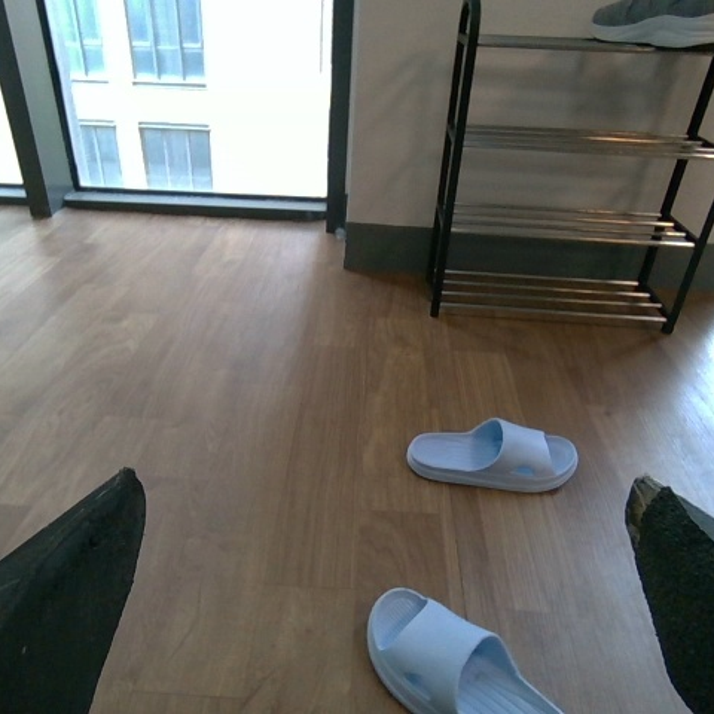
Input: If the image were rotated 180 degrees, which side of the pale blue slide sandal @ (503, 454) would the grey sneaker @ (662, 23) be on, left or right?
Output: left
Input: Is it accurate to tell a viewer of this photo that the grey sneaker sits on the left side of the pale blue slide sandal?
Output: no
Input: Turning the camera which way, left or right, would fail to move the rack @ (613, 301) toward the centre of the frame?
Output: left
